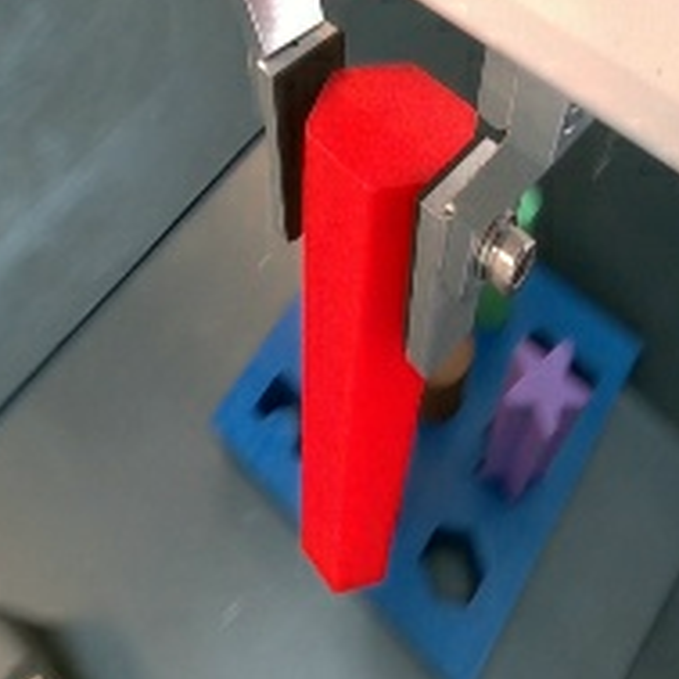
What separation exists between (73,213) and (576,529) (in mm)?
464

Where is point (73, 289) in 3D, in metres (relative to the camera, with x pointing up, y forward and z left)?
(0.033, 0.503, 0.238)

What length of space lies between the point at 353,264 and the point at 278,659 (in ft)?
1.087

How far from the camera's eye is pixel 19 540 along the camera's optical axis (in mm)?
444

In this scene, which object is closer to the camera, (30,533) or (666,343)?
(666,343)

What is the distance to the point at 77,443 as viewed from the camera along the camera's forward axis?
0.471 m

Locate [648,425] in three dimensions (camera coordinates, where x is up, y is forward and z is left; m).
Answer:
(-0.052, 0.439, -0.245)

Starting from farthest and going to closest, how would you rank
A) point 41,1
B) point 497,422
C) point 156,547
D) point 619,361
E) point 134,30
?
point 134,30 > point 41,1 > point 156,547 > point 619,361 > point 497,422

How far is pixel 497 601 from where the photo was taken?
35.4 cm

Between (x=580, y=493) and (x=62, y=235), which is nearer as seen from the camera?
(x=580, y=493)

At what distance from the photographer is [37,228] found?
48.8cm

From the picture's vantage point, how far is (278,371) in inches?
16.72

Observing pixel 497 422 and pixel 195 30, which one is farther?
pixel 195 30

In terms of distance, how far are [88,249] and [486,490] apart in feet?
1.236

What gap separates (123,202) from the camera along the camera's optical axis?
518mm

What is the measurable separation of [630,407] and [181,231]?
0.413 meters

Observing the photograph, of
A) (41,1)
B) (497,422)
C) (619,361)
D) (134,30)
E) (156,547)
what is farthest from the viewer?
(134,30)

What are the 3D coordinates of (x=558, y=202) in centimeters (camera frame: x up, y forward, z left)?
(7.8, 43.0, -16.7)

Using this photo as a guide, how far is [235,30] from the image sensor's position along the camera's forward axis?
555mm

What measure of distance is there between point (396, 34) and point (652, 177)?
0.218m

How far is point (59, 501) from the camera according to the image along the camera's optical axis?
0.454 metres

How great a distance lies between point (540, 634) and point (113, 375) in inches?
15.00

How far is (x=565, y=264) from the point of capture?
1.471ft
